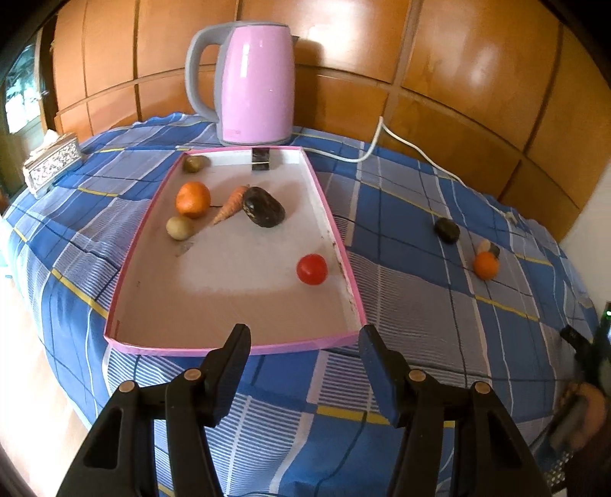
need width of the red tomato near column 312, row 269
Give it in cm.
The breadth of the red tomato near column 312, row 269 is about 2.6 centimeters.

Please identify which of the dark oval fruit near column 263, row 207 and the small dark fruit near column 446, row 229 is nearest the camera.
Comparing how far the dark oval fruit near column 263, row 207 and the small dark fruit near column 446, row 229 are from the camera, the nearer is the dark oval fruit.

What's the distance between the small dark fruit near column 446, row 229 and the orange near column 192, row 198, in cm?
As the crow flies, the small dark fruit near column 446, row 229 to the orange near column 192, row 198 is 32.2 centimeters.

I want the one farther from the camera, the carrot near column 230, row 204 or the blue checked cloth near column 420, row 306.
Of the carrot near column 230, row 204 and the blue checked cloth near column 420, row 306, the camera is farther from the carrot.

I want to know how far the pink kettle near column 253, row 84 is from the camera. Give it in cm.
From the lens, the pink kettle near column 253, row 84 is about 28.2 centimeters away.

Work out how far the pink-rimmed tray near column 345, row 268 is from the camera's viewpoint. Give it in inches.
Relative to the camera, the pink-rimmed tray near column 345, row 268 sits at a depth of 7.4 inches.

